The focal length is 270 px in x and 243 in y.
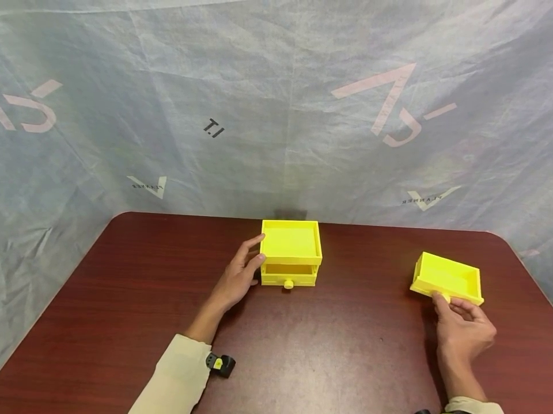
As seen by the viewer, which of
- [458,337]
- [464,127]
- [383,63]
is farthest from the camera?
[464,127]

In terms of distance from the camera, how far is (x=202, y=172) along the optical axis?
0.55m

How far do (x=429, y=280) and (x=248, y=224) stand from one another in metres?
0.42

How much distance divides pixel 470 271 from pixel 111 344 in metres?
0.68

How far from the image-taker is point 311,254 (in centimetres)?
49.6

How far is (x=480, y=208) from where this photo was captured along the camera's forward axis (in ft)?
2.06

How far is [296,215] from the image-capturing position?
674mm

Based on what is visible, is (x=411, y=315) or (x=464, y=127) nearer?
(x=464, y=127)

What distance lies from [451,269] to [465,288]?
0.135 feet

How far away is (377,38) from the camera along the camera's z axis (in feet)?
1.15

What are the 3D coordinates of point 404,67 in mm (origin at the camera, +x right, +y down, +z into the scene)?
(175, -213, 371)

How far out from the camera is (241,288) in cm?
44.6

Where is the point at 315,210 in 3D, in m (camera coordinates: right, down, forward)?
(0.092, 0.008, 0.651)

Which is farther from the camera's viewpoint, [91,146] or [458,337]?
[91,146]

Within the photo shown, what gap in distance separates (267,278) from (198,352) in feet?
0.64

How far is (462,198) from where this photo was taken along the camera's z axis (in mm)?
609

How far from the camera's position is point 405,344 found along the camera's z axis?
48.6 cm

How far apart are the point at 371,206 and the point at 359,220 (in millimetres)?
64

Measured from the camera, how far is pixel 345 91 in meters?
0.40

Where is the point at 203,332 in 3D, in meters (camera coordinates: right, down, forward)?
(-0.111, 0.215, 0.420)

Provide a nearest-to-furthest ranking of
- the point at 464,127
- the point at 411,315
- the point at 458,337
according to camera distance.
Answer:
the point at 458,337 → the point at 464,127 → the point at 411,315

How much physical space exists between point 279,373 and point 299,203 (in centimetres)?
36.4
